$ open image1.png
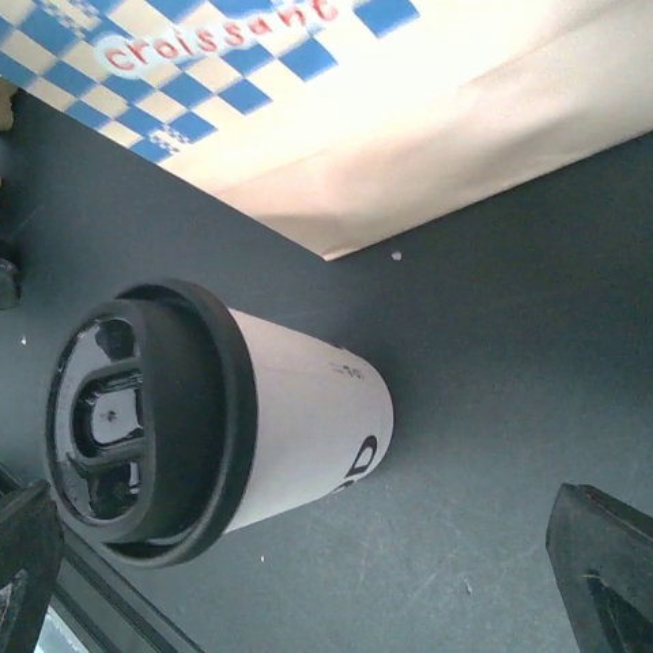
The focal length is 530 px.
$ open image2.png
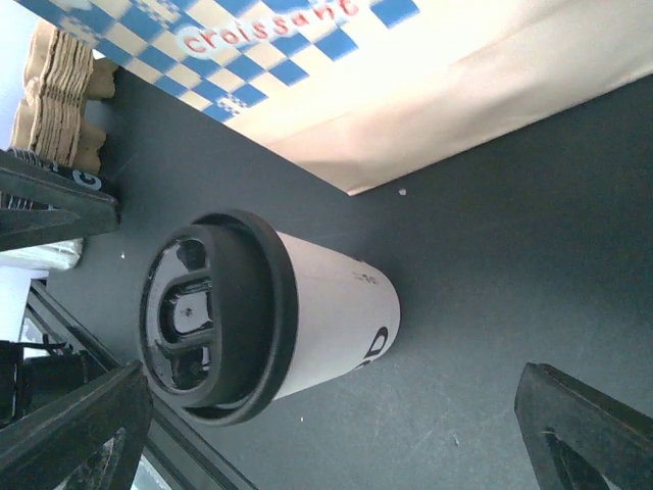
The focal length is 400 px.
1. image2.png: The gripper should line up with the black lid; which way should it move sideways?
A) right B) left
B
